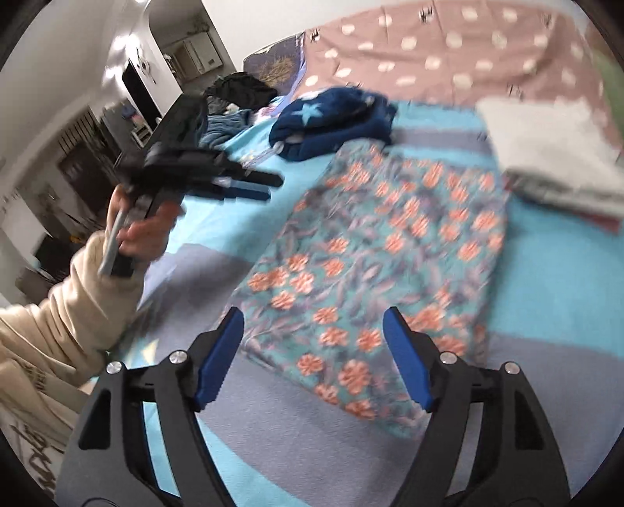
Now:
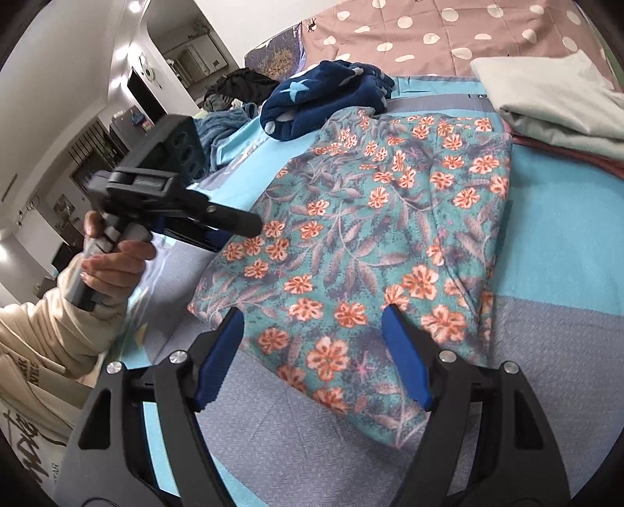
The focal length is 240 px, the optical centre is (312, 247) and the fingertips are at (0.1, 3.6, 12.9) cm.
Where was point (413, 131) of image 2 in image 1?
[423, 178]
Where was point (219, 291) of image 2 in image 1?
[250, 319]
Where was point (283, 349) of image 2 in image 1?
[319, 371]
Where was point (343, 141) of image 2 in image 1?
[354, 175]
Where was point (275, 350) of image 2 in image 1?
[313, 372]
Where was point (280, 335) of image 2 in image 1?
[315, 360]
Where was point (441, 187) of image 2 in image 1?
[448, 239]
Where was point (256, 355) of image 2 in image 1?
[295, 376]
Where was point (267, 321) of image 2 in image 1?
[302, 348]
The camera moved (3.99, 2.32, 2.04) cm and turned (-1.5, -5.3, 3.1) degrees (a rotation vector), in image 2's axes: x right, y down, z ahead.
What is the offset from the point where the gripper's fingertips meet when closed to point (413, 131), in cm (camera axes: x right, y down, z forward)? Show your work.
In image 1: (423, 178)
Lens distortion: large, but it mostly cancels out here
Corrected for the turn = (423, 178) rotated by (1.5, 5.3, -3.1) degrees = (448, 161)
Shift in x = 448 − 413 = 35 px
Pixels from centre = 448 − 312 = 136 px
Depth = (focal length × move right − pixels from centre × move ahead) ÷ shift = (240 × 3.99 − 136 × 2.04) ÷ 35 = (957.6 − 277.44) ÷ 35 = 680.16 ÷ 35 = 19.4 cm
Right of the camera ≈ 9.6 cm
Down from the camera ≈ -10.9 cm
Offset = (right, down, depth) − fingertips = (9.6, -10.9, 19.4) − (0.1, 3.6, 12.9) = (9.5, -14.5, 6.5) cm
Would the fingertips close on that exact spot? no
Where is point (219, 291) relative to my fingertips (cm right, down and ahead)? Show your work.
In image 1: (250, 319)
Lens distortion: small
Corrected for the turn = (250, 319) rotated by (1.5, 5.3, -3.1) degrees = (277, 314)
Shift in x = 277 − 219 = 58 px
Pixels from centre = 277 − 312 = -35 px
Depth = (focal length × move right − pixels from centre × move ahead) ÷ shift = (240 × 3.99 − (-35) × 2.04) ÷ 58 = (957.6 − (-71.4)) ÷ 58 = 1029 ÷ 58 = 17.7 cm
Right of the camera ≈ -7.4 cm
Down from the camera ≈ 3.5 cm
Offset = (right, down, depth) − fingertips = (-7.4, 3.5, 17.7) − (0.1, 3.6, 12.9) = (-7.5, -0.1, 4.8) cm
Would the fingertips close on that exact spot? no
